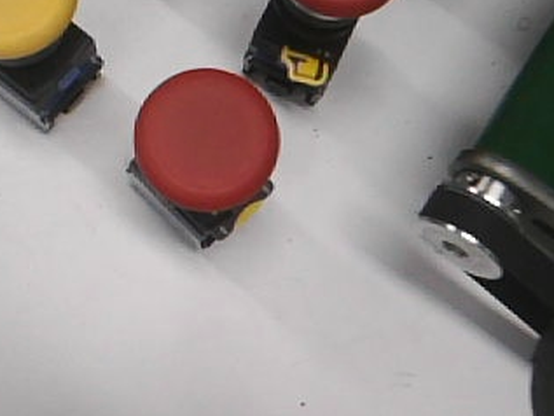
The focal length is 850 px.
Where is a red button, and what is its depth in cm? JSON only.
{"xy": [205, 133], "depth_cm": 22.2}
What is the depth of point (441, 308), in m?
0.296
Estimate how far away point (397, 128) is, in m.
0.307
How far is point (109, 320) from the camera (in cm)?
28.2
